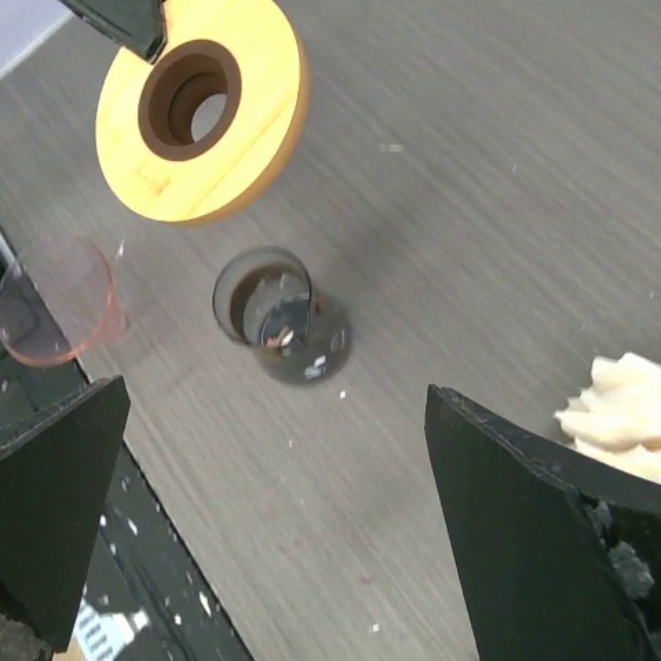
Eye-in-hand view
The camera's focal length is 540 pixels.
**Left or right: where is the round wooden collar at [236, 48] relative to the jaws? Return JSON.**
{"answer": "left"}

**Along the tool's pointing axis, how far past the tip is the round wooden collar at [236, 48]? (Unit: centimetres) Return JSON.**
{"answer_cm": 18.2}

